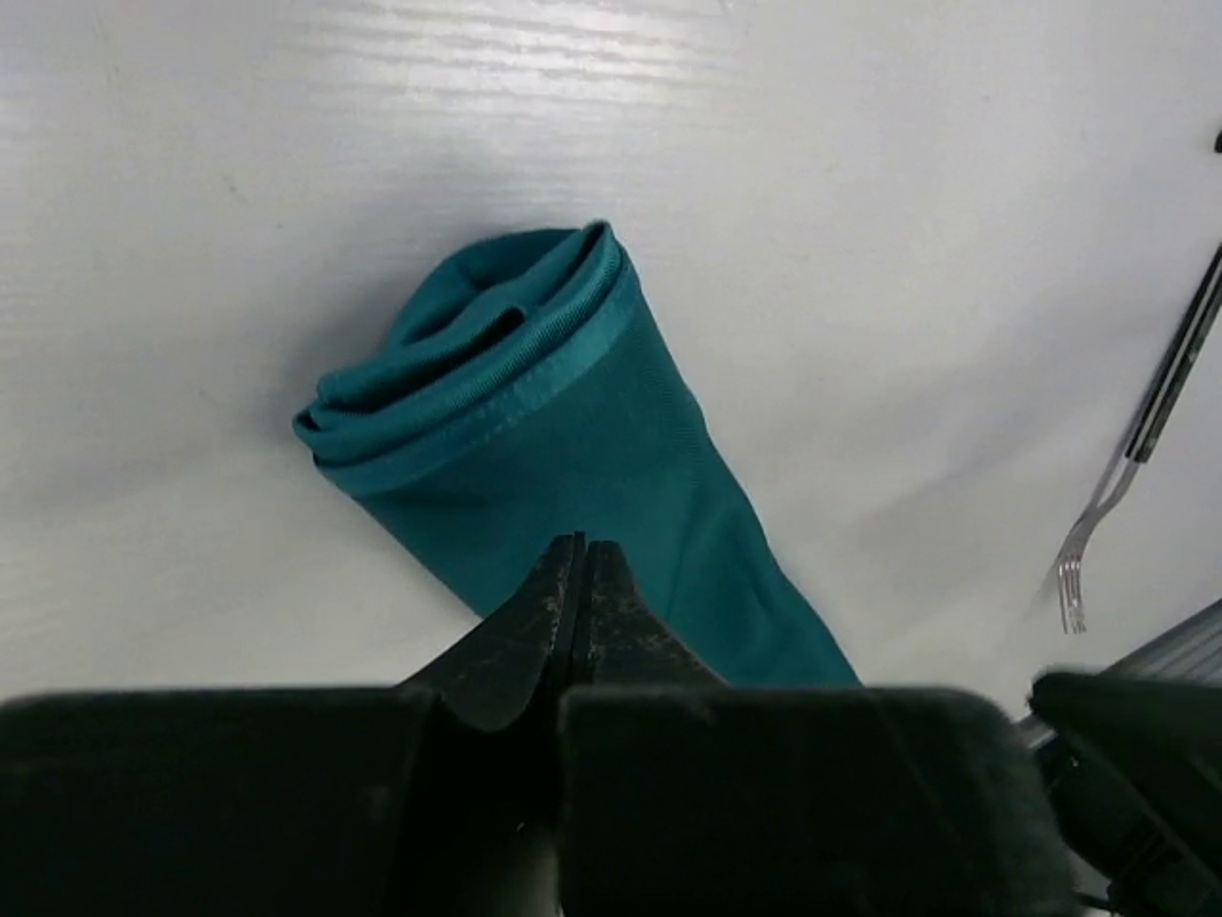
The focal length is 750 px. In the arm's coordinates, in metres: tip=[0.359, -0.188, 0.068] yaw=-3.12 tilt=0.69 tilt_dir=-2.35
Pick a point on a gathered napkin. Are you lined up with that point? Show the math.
Gathered napkin: pixel (524, 411)
Going straight down, the gripper lands at: (515, 485)
Offset right in the image ≈ -0.001 m
Offset up in the image ≈ 0.022 m
Image right, in the arm's axes = (cos(yaw), sin(yaw)) = (cos(-3.12), sin(-3.12)) = (-1.000, -0.022)
Image up, in the arm's axes = (-sin(yaw), cos(yaw)) = (0.022, -1.000)
Move = offset right × image right + offset up × image up = -0.001 × (-1.000, -0.022) + 0.022 × (0.022, -1.000) = (0.001, -0.022) m
Goal = tip + move = (0.359, -0.188) + (0.001, -0.022) = (0.360, -0.210) m
Distance to move = √(0.001² + (-0.022)²) = 0.022 m
Lined up (within 0.02 m)? 0.022 ≥ 0.02, so no
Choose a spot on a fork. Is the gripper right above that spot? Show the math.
Fork: pixel (1142, 434)
Going straight down, the gripper lands at: (515, 485)
Offset right in the image ≈ 0.358 m
Offset up in the image ≈ -0.069 m (measured parallel to the ground, though from here the point appears above the landing spot)
Image right, in the arm's axes = (cos(yaw), sin(yaw)) = (cos(-3.12), sin(-3.12)) = (-1.000, -0.022)
Image up, in the arm's axes = (-sin(yaw), cos(yaw)) = (0.022, -1.000)
Move = offset right × image right + offset up × image up = 0.358 × (-1.000, -0.022) + (-0.069) × (0.022, -1.000) = (-0.360, 0.061) m
Goal = tip + move = (0.359, -0.188) + (-0.360, 0.061) = (-0.001, -0.127) m
Distance to move = √((-0.360)² + 0.061²) = 0.365 m
Lined up (within 0.02 m)? 0.365 ≥ 0.02, so no
